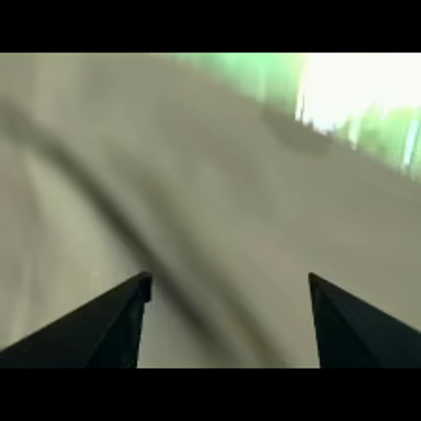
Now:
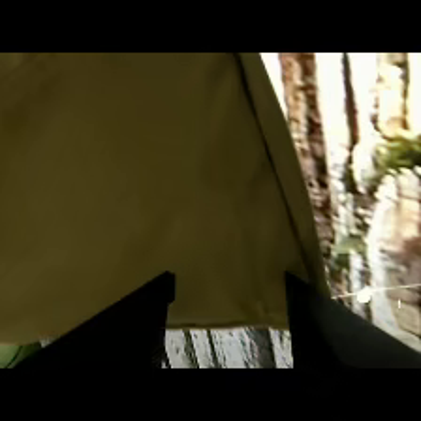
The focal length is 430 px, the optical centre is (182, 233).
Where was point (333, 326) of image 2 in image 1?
on the gripper
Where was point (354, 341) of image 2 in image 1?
on the gripper
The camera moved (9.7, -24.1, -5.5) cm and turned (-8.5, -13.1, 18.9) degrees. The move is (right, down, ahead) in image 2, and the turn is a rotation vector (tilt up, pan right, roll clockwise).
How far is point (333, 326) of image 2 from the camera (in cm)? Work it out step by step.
Match in image 1: it moves with the camera, so can't triangulate
Depth ≈ 12.0 cm
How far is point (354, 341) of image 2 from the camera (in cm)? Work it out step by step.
Match in image 1: it moves with the camera, so can't triangulate
Depth ≈ 11.1 cm
